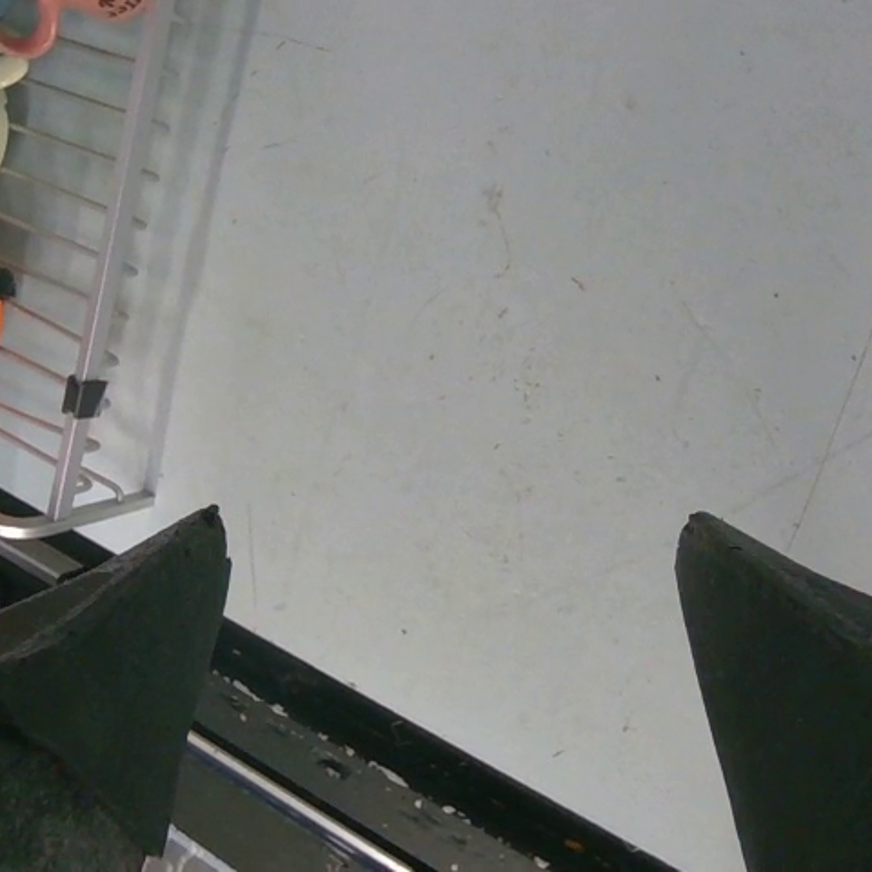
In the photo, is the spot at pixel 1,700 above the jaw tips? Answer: no
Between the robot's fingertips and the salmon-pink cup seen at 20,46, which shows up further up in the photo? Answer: the salmon-pink cup seen at 20,46
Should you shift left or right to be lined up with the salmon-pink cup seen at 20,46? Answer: left
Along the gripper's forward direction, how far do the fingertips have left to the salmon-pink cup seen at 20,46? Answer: roughly 28.2 cm
